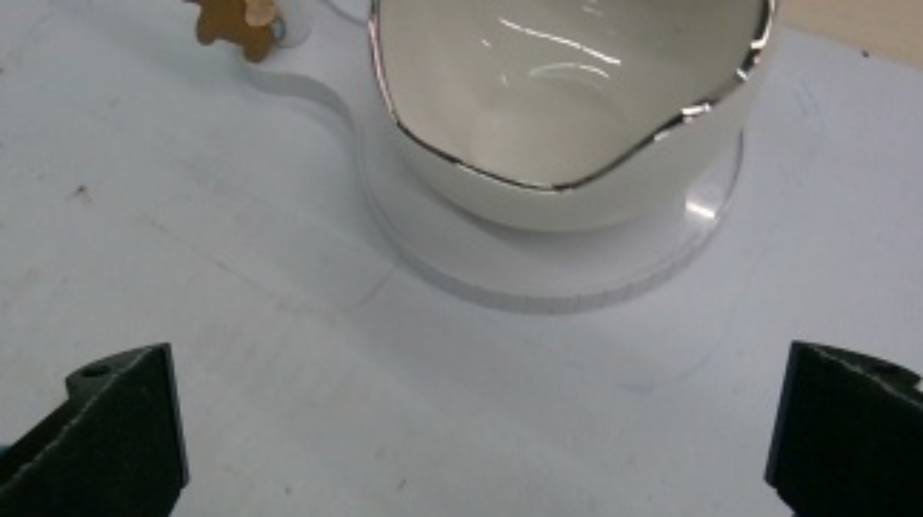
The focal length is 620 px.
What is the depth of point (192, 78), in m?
0.332
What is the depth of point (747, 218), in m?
0.264
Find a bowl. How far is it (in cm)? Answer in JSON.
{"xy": [570, 104], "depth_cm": 27.2}
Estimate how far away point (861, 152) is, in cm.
26.9
